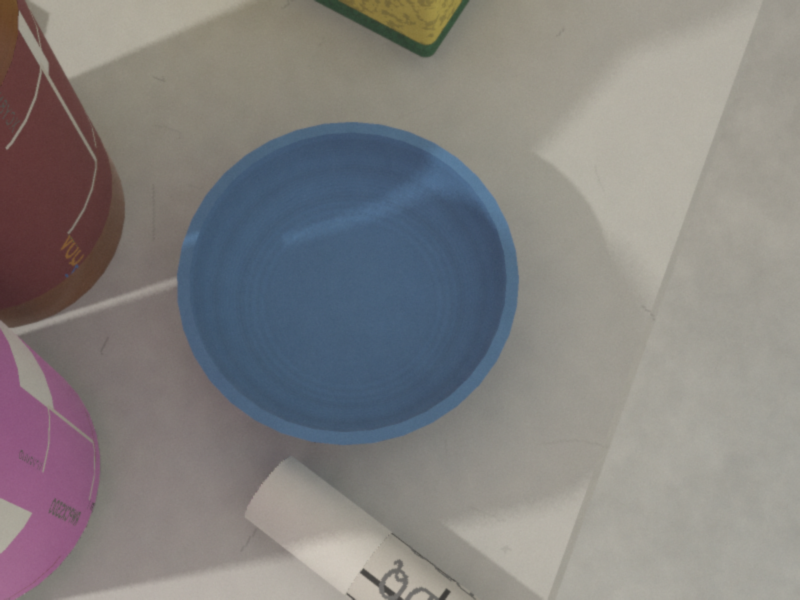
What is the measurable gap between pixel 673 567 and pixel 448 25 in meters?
0.96

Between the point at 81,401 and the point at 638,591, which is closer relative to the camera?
the point at 81,401

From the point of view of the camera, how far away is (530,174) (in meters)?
0.32

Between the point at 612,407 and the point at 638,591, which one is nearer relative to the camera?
the point at 612,407

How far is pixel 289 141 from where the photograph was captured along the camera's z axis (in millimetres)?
293

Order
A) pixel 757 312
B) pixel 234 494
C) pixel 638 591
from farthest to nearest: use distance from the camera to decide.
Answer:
pixel 757 312 → pixel 638 591 → pixel 234 494

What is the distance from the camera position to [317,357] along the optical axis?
0.971ft

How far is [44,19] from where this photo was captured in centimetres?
33.1

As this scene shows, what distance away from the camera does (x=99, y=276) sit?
12.06 inches

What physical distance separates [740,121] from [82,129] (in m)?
1.18

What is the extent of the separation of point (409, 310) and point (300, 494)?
0.189ft

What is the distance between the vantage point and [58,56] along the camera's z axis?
32.8cm

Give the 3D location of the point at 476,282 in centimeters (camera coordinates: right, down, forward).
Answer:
(1.9, -0.4, 29.6)

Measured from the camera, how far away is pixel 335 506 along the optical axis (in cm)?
27.2

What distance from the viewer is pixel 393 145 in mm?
296

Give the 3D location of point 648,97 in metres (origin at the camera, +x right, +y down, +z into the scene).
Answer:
(0.069, -0.056, 0.324)

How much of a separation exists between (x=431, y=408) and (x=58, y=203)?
9.8 centimetres
